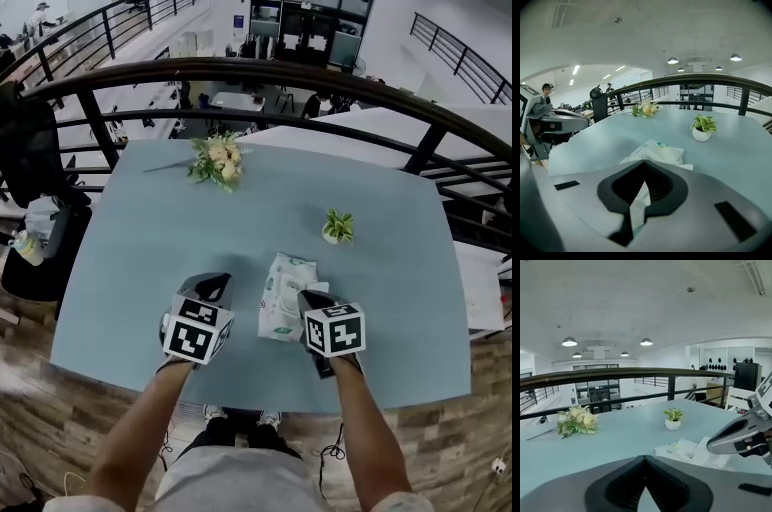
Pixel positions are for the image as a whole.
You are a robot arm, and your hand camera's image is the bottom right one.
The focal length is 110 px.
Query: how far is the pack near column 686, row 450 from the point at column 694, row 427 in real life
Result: 205 millimeters
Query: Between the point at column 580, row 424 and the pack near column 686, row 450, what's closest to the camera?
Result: the pack near column 686, row 450
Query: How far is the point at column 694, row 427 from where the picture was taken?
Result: 400 millimeters
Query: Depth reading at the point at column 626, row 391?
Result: 7435 millimeters
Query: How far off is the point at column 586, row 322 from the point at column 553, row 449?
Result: 5087 millimeters
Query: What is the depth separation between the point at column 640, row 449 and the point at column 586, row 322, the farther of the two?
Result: 3552 millimeters
